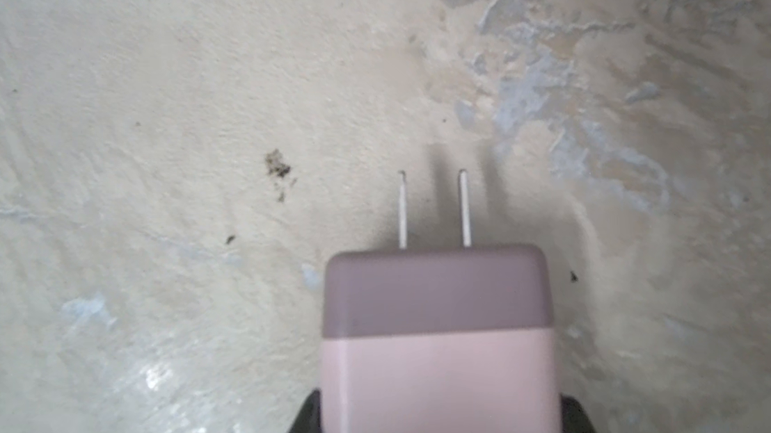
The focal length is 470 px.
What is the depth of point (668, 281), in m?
0.109
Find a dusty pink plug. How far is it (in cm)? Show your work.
Position in the image: (439, 370)
Endpoints: (321, 373), (554, 365)
Apparent size = √((554 − 321)² + (373 − 365)²) = 233 px
Real size ≈ 4.1 cm
Depth = focal length × real size / apparent size = 470 × 4.1 / 233 = 8.3 cm
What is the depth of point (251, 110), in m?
0.123
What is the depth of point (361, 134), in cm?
12.1
